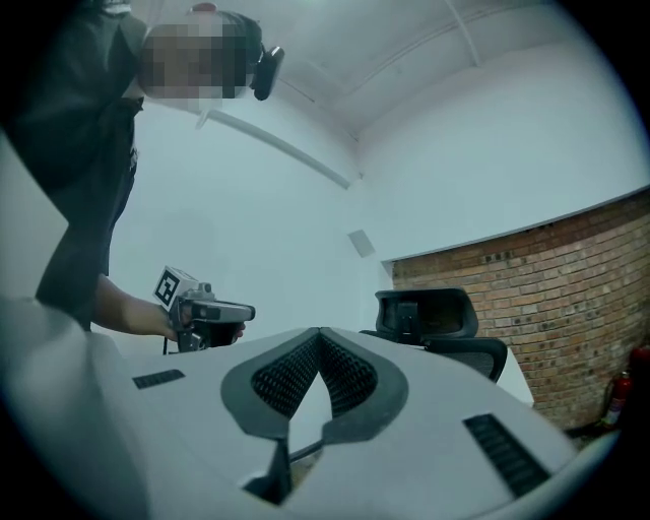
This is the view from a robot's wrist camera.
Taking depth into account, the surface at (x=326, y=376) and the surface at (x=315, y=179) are 128.1 centimetres apart.
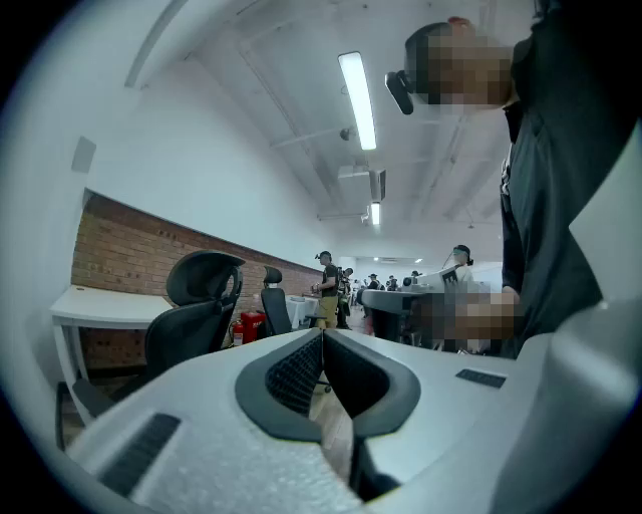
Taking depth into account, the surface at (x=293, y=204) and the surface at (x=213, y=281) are 278.9 centimetres apart.
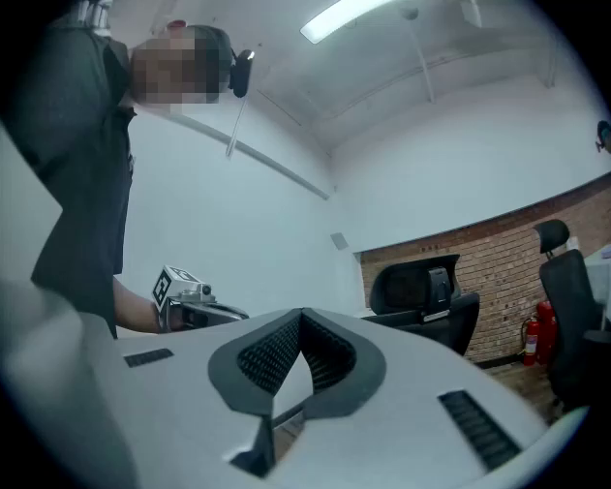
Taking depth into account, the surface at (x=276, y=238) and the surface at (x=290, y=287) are 40.4 centimetres apart.
